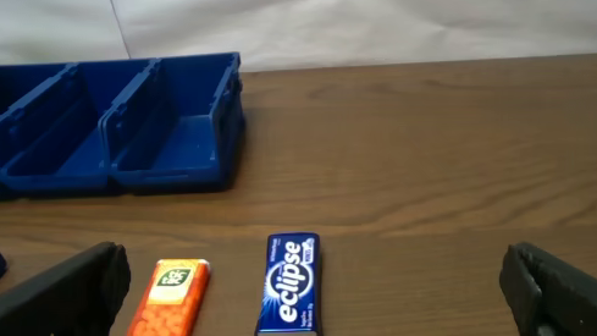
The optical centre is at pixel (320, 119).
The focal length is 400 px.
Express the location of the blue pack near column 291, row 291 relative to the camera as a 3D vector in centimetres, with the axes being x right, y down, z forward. -1.9, 11.1, 25.9
